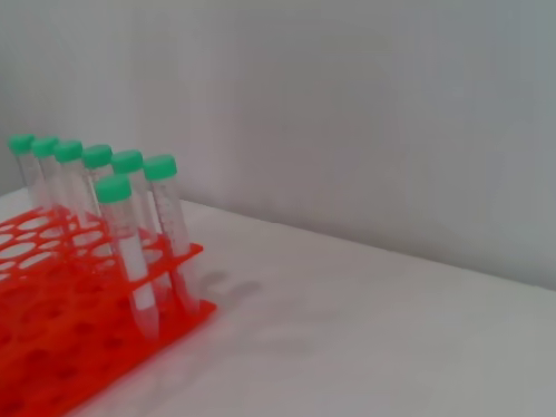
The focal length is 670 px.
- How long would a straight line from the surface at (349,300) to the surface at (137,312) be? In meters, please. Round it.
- 0.15 m.
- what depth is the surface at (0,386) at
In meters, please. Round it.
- 0.41 m.
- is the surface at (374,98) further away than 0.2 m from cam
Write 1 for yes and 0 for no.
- 1
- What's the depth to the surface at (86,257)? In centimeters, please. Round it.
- 48 cm.
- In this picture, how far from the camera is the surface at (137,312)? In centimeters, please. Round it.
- 42 cm.
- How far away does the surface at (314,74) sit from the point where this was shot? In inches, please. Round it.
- 20 in.
